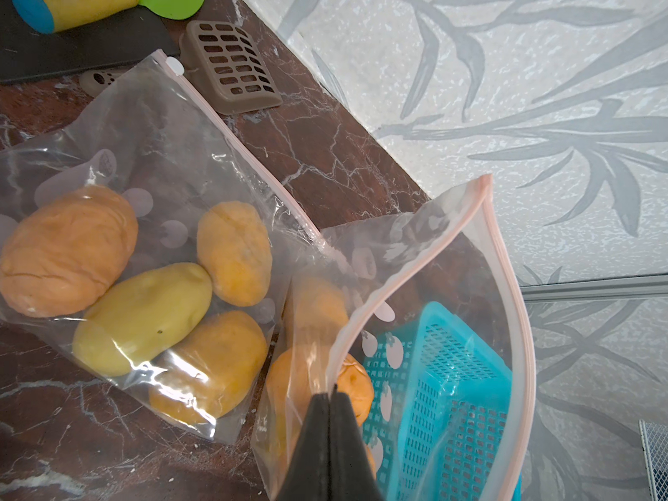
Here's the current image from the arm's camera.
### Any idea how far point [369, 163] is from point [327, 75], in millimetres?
143 mm.

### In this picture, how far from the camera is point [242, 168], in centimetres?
29.1 cm.

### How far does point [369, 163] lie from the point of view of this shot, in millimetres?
455 mm.

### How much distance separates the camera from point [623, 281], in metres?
0.635 m.

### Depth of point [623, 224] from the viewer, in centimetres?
52.4 cm.

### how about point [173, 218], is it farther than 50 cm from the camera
Nope.

